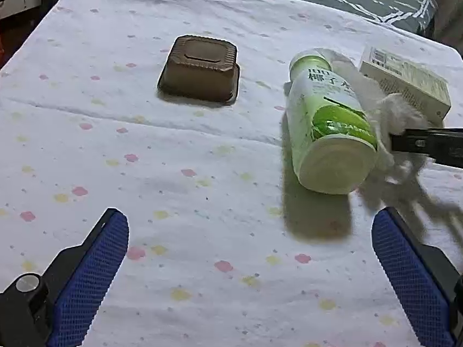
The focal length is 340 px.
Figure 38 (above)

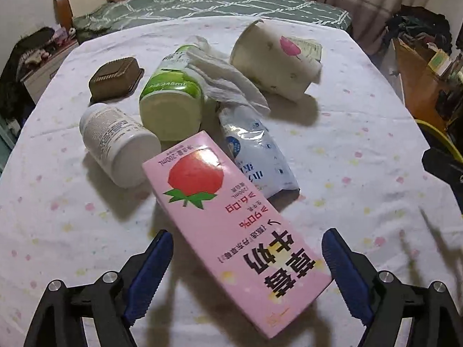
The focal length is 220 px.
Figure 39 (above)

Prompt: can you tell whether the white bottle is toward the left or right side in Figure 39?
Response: left

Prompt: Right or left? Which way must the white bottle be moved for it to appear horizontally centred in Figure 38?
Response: left

